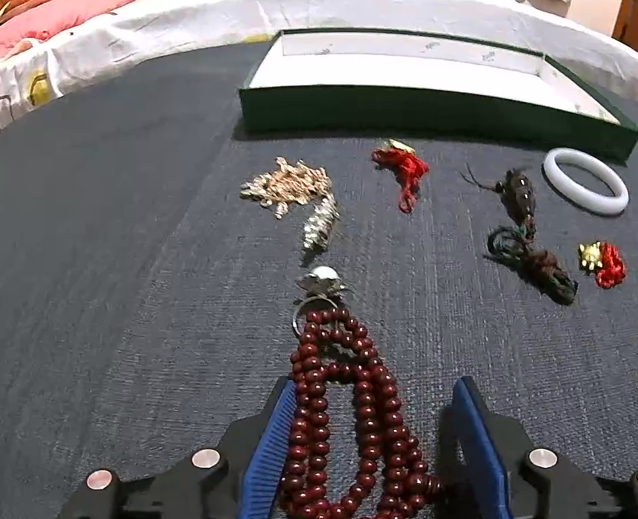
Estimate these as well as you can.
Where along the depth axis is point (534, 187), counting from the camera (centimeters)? 20.7
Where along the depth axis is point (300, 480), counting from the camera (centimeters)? 10.1
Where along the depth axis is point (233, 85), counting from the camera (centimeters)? 33.2
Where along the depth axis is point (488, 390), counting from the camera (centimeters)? 12.1
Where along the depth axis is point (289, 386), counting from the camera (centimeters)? 11.4
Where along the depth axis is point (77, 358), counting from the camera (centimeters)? 13.7
